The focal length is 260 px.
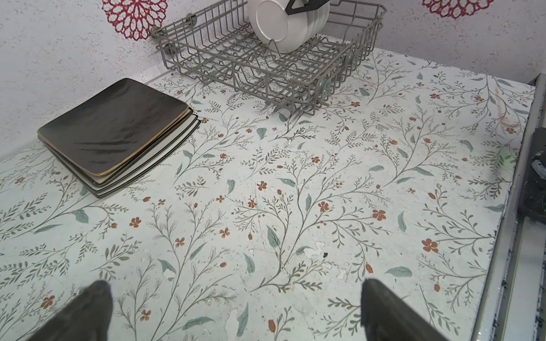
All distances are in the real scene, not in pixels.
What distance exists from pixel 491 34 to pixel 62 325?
0.850 m

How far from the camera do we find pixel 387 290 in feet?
0.295

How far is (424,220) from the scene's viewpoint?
39.3cm

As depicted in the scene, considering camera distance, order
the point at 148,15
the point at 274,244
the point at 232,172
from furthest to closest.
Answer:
1. the point at 148,15
2. the point at 232,172
3. the point at 274,244

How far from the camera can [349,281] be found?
336mm

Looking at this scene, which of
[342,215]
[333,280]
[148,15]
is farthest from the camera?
[148,15]

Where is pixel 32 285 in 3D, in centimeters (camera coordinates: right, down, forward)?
(-31.1, 13.9, 31.3)

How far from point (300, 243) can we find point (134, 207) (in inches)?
10.01

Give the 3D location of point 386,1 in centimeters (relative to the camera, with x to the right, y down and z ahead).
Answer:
(29.7, -42.1, 70.2)

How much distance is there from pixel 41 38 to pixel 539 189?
0.866 m

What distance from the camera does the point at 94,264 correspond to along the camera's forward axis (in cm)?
33.3

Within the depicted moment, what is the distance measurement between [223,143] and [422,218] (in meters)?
0.327

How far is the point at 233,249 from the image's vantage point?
0.352 m

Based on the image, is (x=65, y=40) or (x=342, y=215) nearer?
(x=342, y=215)

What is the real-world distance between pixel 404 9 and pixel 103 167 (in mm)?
778

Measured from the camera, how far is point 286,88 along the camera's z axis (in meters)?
0.596

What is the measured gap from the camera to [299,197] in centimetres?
40.5

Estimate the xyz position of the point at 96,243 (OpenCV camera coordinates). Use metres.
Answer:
(-0.252, 0.096, 0.352)

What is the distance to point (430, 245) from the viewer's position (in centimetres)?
37.0

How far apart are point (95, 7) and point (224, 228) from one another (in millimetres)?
535

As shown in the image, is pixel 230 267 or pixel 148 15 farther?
pixel 148 15

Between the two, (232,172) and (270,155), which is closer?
(232,172)

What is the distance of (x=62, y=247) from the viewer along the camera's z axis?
1.133ft
